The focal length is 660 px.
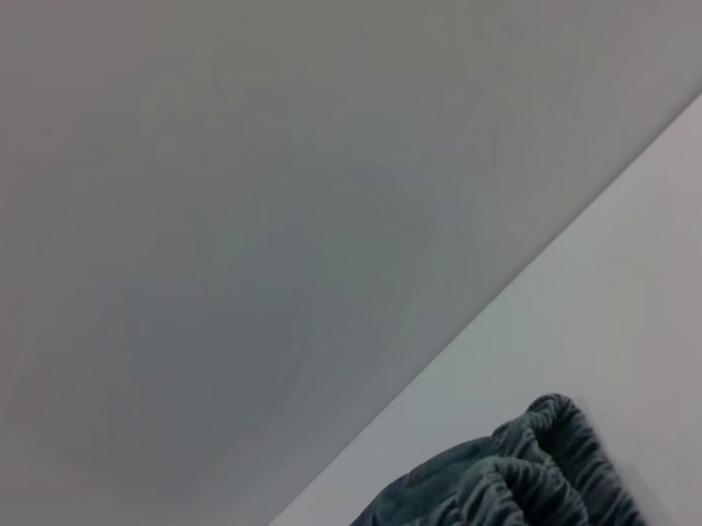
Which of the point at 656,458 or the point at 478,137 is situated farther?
the point at 478,137

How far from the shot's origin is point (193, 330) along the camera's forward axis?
1.304 feet

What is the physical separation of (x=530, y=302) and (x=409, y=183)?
0.10 m

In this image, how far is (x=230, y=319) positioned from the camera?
39.6 centimetres

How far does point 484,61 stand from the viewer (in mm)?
335

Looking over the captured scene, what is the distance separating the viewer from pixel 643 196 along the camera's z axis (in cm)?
35.1

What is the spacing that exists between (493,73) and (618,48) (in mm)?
67

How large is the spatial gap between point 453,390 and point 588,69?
0.19 m

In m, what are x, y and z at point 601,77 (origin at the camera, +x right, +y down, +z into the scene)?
(0.128, -0.098, 0.352)

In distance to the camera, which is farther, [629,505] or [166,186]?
[166,186]

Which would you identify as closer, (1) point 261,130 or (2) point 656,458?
(2) point 656,458

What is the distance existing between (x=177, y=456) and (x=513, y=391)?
237 mm

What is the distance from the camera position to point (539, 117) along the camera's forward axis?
0.36m

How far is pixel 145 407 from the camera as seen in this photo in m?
0.42

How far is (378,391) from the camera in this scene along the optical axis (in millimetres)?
445

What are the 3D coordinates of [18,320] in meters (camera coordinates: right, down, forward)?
(-0.192, 0.032, 0.379)

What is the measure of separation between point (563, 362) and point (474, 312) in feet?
0.33

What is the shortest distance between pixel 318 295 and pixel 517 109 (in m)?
0.15

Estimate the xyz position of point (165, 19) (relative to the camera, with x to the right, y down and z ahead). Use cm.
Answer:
(-8.7, -11.0, 30.0)

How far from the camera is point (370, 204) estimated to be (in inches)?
14.49

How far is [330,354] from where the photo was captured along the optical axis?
1.385 feet
